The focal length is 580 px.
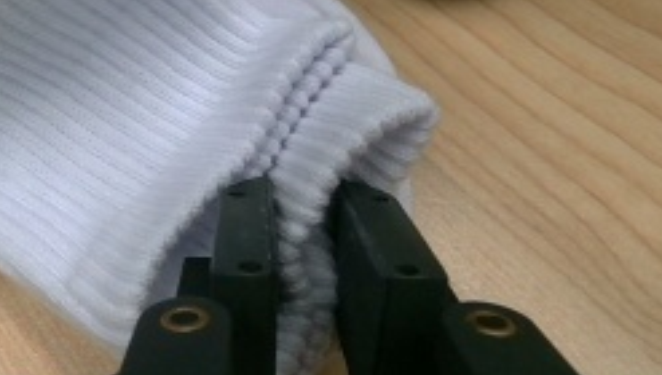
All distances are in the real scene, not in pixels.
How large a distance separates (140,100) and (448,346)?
7.1 cm

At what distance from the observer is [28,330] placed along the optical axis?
10.6cm

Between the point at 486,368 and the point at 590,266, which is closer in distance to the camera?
the point at 486,368

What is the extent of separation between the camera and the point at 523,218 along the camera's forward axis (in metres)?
0.13

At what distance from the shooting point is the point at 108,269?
0.301 feet

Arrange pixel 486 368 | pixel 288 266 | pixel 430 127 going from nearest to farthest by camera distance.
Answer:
pixel 486 368 < pixel 288 266 < pixel 430 127

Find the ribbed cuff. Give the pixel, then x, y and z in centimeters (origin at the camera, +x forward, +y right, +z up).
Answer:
(317, 113), at (10.5, -0.3, 1.3)

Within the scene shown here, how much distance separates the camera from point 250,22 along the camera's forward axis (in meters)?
0.12

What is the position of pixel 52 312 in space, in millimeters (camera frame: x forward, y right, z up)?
(101, -52, -23)

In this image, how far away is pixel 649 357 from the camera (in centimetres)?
11.8

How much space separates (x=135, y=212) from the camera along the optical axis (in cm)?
9.7

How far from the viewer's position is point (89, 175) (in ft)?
0.32

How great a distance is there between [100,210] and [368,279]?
49 mm

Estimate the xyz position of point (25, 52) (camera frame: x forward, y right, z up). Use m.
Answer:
(0.097, -0.054, 0.024)

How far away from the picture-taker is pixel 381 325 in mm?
73

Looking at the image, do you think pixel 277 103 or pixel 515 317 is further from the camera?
pixel 277 103

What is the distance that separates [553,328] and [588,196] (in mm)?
31
